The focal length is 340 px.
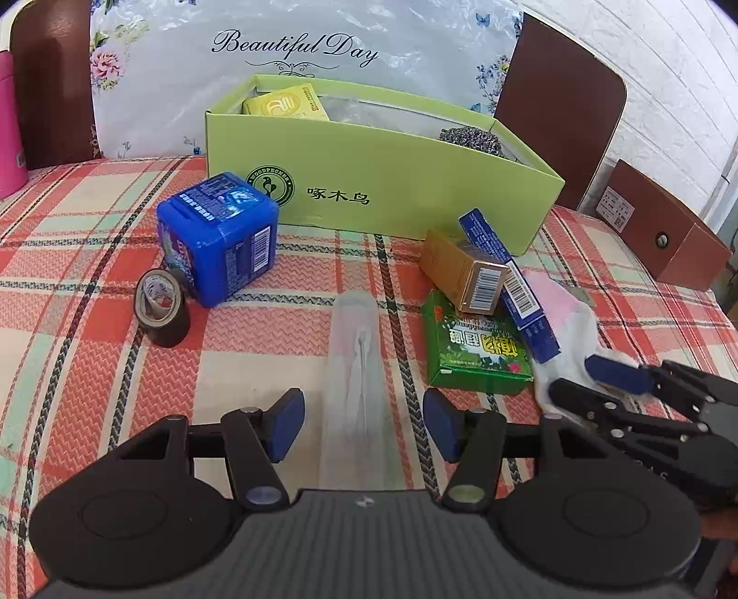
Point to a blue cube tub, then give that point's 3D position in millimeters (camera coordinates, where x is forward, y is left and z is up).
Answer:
(217,235), at (159, 74, 39)

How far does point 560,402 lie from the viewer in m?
0.177

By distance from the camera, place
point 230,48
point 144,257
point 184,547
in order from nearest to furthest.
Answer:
point 184,547 < point 144,257 < point 230,48

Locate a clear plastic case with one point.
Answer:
(355, 368)

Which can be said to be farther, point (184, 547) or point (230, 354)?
point (230, 354)

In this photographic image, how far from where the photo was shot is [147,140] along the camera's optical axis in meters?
0.308

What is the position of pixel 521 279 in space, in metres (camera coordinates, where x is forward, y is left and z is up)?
(0.182, -0.091, 0.019)

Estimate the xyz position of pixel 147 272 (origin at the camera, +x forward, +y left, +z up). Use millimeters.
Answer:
(173, 128, 23)

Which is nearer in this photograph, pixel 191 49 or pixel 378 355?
pixel 378 355

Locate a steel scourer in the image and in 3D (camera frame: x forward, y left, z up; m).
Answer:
(470, 140), at (0.280, -0.099, 0.160)

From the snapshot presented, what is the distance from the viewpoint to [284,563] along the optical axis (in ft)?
0.140

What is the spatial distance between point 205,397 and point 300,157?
16.2 centimetres

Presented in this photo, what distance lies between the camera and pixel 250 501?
5.7cm

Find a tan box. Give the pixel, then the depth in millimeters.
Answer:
(466, 269), 182 millimeters

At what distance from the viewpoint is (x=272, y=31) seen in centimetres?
24.9

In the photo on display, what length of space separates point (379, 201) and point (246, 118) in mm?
113

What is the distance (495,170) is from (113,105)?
40.8 cm

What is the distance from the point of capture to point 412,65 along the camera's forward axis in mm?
296

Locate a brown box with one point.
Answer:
(660, 231)

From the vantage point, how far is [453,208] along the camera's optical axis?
0.827 ft

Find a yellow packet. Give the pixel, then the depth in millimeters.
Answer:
[285, 104], 256 millimeters

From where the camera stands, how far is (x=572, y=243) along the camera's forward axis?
0.348m

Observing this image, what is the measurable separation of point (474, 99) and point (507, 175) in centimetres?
17.7
